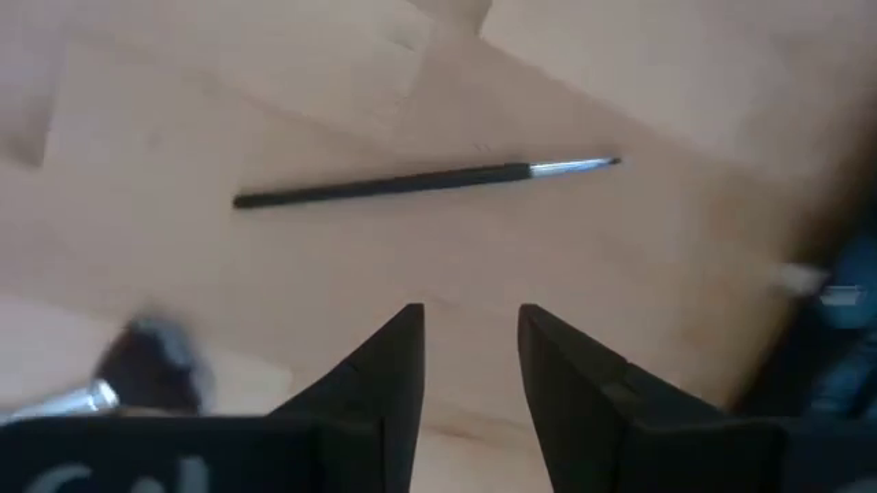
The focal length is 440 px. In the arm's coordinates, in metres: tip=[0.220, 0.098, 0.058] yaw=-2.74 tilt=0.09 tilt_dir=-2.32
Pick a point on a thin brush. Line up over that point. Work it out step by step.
Thin brush: pixel (426, 181)
Where the gripper would land: (452, 242)
Gap right in the image ≈ -0.010 m
Gap up in the image ≈ 0.024 m
Image right, in the arm's axes = (cos(yaw), sin(yaw)) = (cos(-2.74), sin(-2.74)) = (-0.920, -0.391)
Image up, in the arm's axes = (-sin(yaw), cos(yaw)) = (0.391, -0.920)
Move = gap right · image right + gap up · image up = -0.010 · (-0.920, -0.391) + 0.024 · (0.391, -0.920) = (0.019, -0.018) m
New position = tip + move = (0.220, 0.098) + (0.019, -0.018) = (0.239, 0.080) m
Length of the move = √(0.019² + (-0.018)²) = 0.026 m
Lined up before moving (within 0.02 m)? 0.026 ≥ 0.02, so no
